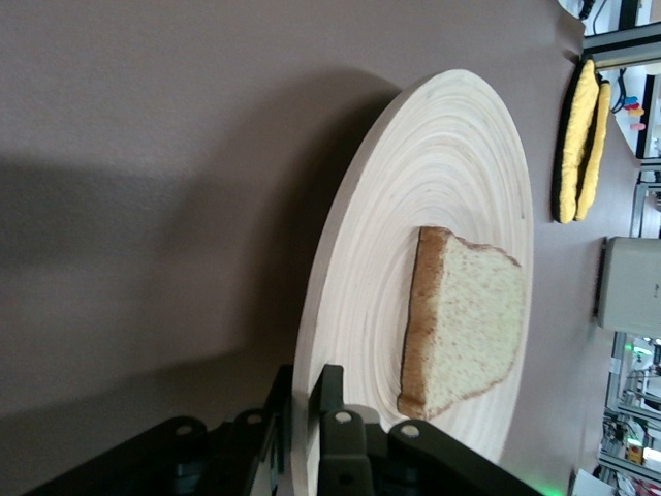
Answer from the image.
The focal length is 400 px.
How far is the spot at (7, 230) from me, looking through this camera in inches? Leave out the unit.

4.3

How far is the spot at (135, 163) from me, looking through this camera in inches? Leave out the unit.

5.3

How far is the spot at (91, 329) from me, looking through this camera in inches? Leave out the unit.

5.1

How far is the spot at (99, 288) from me, looking through this camera in inches? Leave out the unit.

5.1

How far is the spot at (105, 21) from me, looking through this camera in inches? Leave out the unit.

4.8

